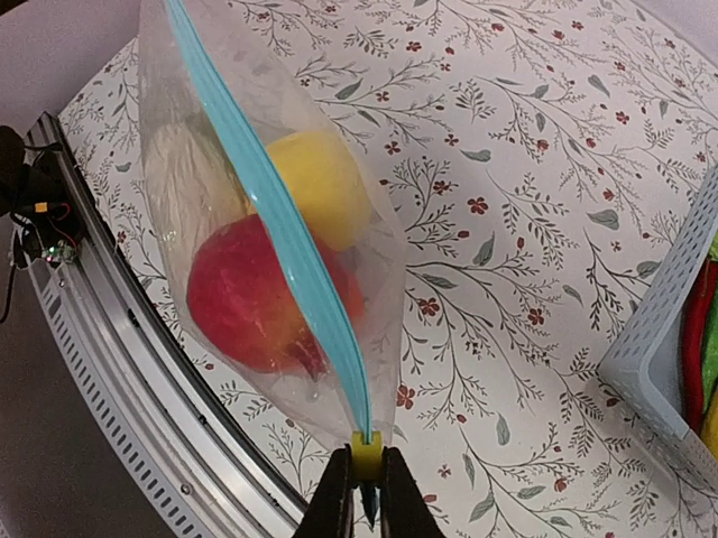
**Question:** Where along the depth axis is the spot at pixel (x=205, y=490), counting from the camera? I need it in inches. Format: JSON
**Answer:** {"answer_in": 11.2}

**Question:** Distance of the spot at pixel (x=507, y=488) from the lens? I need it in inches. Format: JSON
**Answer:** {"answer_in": 10.0}

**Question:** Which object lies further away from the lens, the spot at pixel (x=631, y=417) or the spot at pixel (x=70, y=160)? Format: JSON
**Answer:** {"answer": "spot at pixel (x=70, y=160)"}

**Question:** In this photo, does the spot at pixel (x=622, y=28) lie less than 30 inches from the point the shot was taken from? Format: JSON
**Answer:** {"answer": true}

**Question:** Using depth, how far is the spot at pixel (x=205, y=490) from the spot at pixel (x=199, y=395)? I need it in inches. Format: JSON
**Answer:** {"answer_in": 3.5}

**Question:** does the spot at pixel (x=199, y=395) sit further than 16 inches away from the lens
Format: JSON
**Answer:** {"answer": false}

